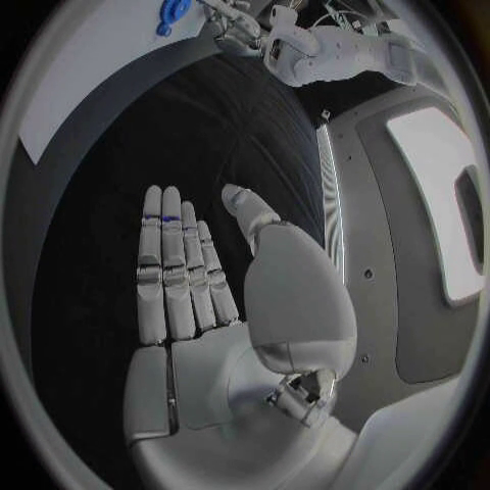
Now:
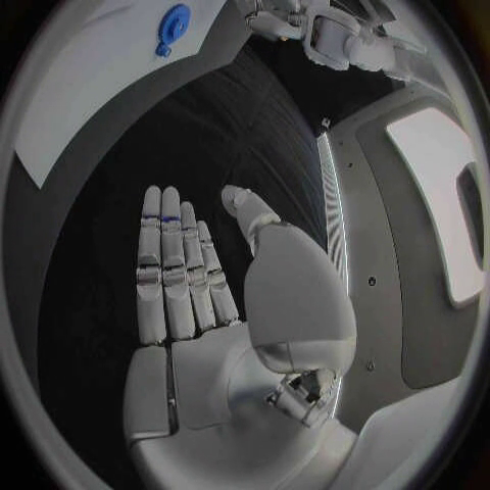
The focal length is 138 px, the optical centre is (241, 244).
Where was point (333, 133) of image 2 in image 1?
[333, 125]
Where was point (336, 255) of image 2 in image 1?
[333, 248]
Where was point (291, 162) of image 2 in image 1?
[290, 152]
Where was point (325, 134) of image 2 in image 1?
[324, 126]
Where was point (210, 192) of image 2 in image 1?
[208, 179]
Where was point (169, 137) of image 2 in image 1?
[167, 122]
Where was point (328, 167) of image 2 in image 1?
[327, 160]
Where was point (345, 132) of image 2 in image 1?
[345, 125]
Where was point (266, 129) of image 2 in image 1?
[266, 118]
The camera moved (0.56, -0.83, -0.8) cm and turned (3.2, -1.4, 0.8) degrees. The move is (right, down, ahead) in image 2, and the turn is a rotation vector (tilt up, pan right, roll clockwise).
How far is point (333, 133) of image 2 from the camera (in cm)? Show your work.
In image 1: (333, 125)
Lens distortion: too large to triangulate
Depth by eye ≈ 188.8 cm
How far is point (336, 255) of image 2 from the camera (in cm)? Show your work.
In image 1: (333, 248)
Lens distortion: too large to triangulate
Depth by eye ≈ 131.5 cm
